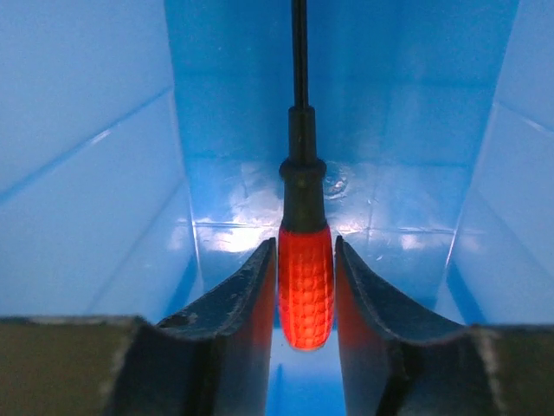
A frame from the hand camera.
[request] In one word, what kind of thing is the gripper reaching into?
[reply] Bin
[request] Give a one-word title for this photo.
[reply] Screwdriver
[request] Would you say the blue bin at (x=69, y=173) or the screwdriver at (x=305, y=285) is farther from the camera?
[reply] The screwdriver
[request] How far off is the spot at pixel (x=145, y=292) from whoever took this picture?
[reply] 0.132 m
[request] Camera distance of the spot at pixel (x=180, y=42)?
[reply] 0.142 m
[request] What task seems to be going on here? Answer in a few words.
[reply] Gripping a tool by its handle
[request] which one closer to camera, the spot at pixel (x=100, y=145) or the spot at pixel (x=177, y=387)?
[reply] The spot at pixel (x=177, y=387)
